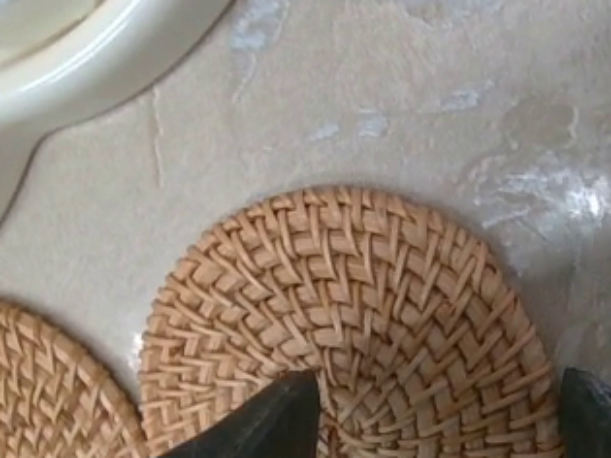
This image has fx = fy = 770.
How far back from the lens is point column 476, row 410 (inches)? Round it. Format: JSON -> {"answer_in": 6}
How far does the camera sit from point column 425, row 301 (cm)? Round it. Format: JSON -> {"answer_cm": 15}
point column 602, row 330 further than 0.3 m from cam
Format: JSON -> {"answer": false}
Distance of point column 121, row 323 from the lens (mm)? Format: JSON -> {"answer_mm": 189}
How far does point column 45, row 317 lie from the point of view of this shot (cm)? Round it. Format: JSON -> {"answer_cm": 20}
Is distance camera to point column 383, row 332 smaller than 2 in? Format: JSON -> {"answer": false}
